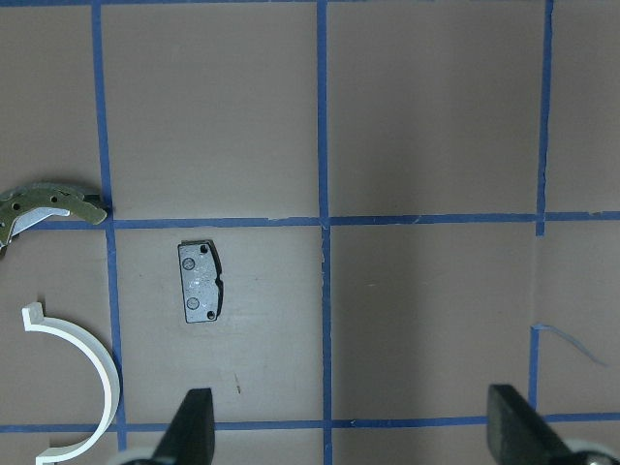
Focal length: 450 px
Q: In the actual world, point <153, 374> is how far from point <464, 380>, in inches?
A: 14.2 inches
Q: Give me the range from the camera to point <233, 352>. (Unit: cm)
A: 51.6 centimeters
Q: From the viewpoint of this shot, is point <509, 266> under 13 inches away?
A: no
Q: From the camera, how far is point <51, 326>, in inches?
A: 19.2 inches
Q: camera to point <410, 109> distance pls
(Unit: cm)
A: 48.9 centimeters
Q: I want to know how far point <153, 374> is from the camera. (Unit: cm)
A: 51.8 centimeters
